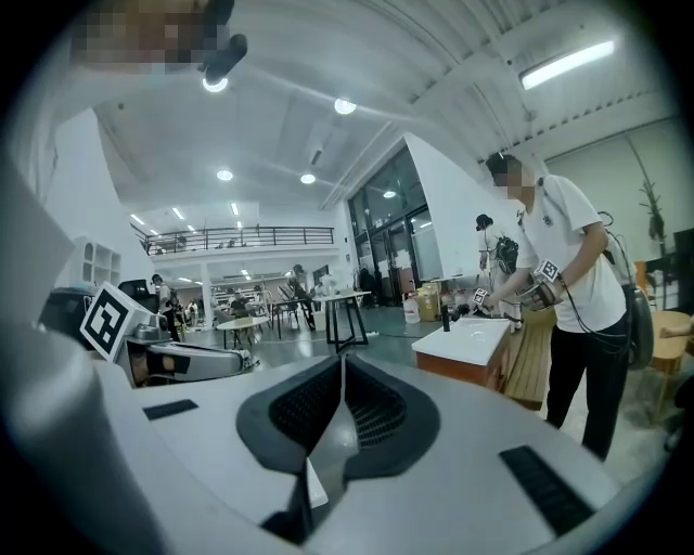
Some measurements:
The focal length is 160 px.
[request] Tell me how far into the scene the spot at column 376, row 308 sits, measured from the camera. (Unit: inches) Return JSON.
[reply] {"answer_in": 217}
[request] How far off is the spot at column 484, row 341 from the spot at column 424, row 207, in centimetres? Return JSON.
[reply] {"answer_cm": 407}
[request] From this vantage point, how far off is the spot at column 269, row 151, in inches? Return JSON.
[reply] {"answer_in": 168}
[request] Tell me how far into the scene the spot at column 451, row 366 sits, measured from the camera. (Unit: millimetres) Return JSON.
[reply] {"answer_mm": 666}
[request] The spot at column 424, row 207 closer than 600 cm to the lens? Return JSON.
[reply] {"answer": true}
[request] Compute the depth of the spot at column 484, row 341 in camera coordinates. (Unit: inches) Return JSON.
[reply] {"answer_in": 27}
